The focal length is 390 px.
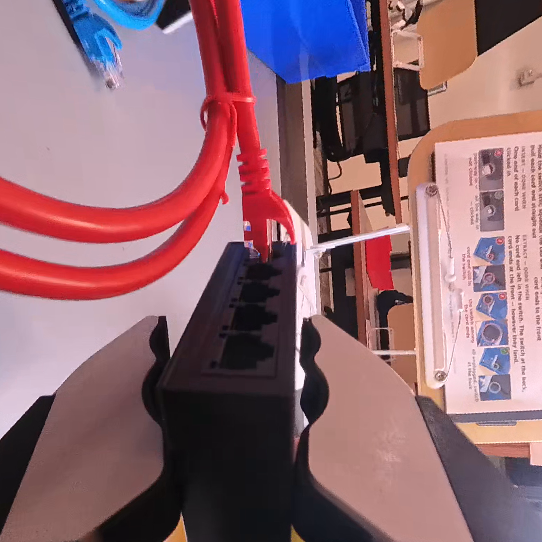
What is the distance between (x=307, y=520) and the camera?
0.07m

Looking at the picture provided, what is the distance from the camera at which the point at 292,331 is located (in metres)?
0.08

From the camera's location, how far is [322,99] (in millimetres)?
2621

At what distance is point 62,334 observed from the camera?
15.2 cm

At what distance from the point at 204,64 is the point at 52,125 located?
3.88 inches

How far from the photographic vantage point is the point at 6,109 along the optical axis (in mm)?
150

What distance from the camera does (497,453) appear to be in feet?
7.41

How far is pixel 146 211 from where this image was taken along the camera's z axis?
0.08 m

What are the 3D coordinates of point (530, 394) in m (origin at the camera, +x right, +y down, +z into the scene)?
(0.265, 0.135, 0.415)

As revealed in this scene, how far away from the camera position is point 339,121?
2888mm

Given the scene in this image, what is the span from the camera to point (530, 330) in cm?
42.6

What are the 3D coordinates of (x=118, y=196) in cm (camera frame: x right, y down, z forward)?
(-7.9, -3.5, 20.2)

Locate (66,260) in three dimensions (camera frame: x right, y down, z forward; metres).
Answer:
(-0.088, -0.003, 0.162)

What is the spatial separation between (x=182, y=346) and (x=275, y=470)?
0.03 meters
